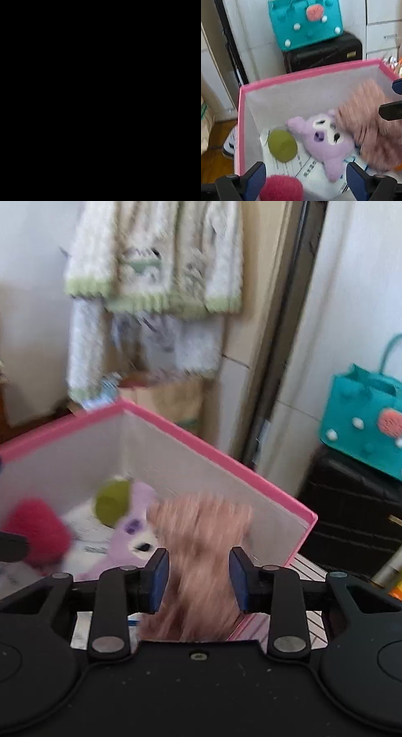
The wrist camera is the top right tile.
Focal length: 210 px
What's the minimum gripper opening that fits around the green ball at (282, 145)?
(A) 0.021m
(B) 0.041m
(C) 0.010m
Answer: (B) 0.041m
the red fluffy toy at (281, 198) vs the green ball at (282, 145), which is further away
(A) the red fluffy toy
(B) the green ball
Answer: (B) the green ball
How far does the camera sit from the black case at (322, 55)?
(A) 0.857m
(B) 0.403m
(C) 1.249m
(D) 0.588m
Answer: (A) 0.857m
Tell me which of the teal bag at (306, 20) and the pink box at (303, 73) sits nearer to the lens.
(A) the teal bag
(B) the pink box
Answer: (B) the pink box
